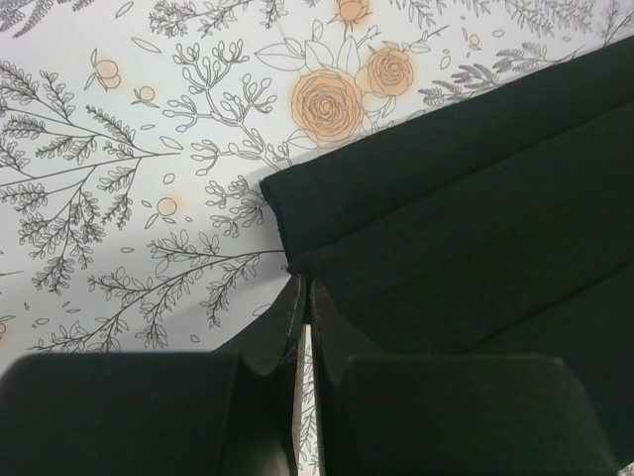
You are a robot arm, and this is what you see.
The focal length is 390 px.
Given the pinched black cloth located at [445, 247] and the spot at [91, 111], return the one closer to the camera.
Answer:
spot at [91, 111]
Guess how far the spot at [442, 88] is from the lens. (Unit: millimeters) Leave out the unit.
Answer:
217
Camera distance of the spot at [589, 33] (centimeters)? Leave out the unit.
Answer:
23.6
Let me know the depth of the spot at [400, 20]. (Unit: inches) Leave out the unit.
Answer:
8.3
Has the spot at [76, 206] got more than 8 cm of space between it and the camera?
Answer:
yes
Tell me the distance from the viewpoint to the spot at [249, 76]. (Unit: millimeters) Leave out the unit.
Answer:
195
